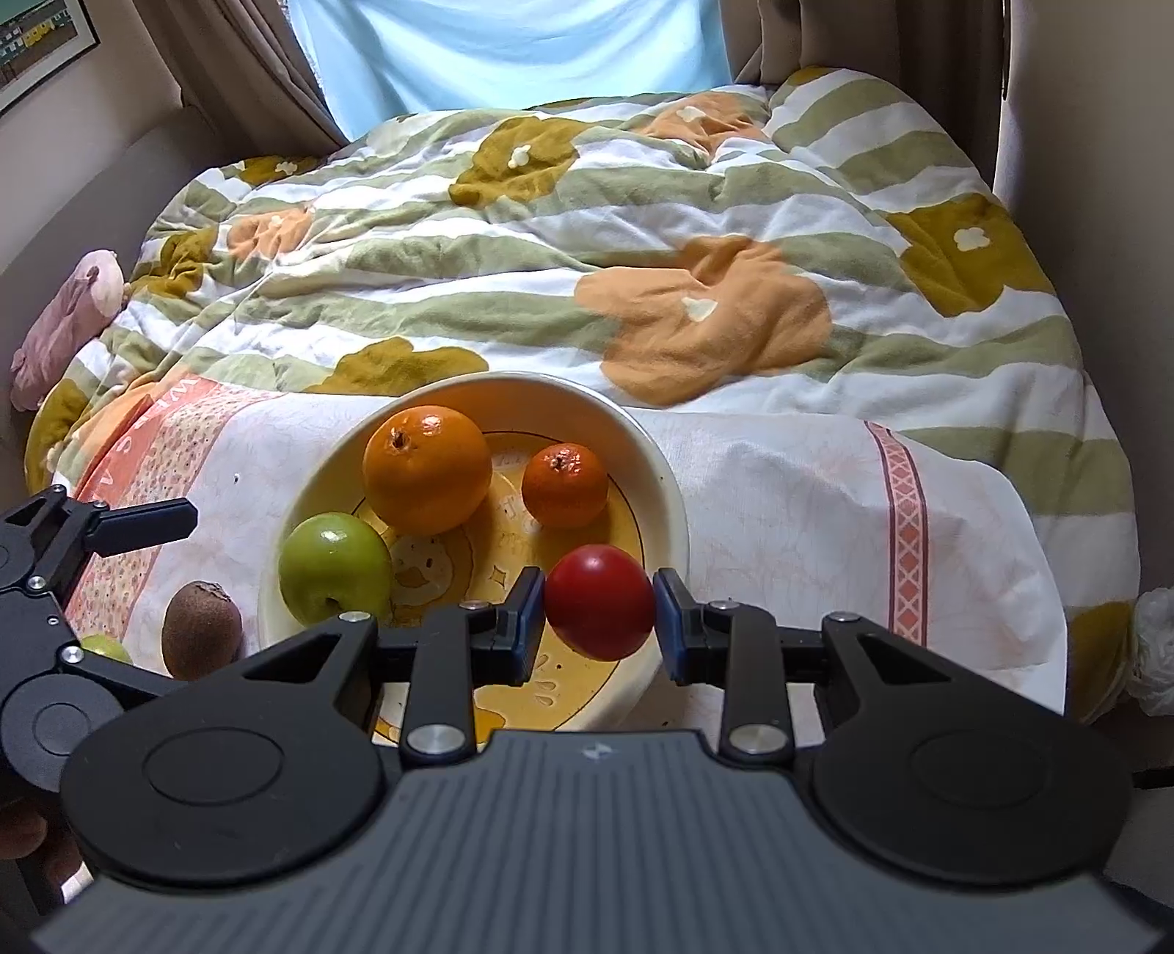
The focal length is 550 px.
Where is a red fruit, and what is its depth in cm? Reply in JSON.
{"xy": [601, 610], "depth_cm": 12.8}
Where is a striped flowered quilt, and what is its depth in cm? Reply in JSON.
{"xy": [797, 246], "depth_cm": 55.9}
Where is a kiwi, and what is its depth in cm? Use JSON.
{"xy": [202, 621], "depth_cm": 21.6}
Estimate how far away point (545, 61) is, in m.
1.11
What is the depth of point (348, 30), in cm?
106.4
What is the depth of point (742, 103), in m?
0.85
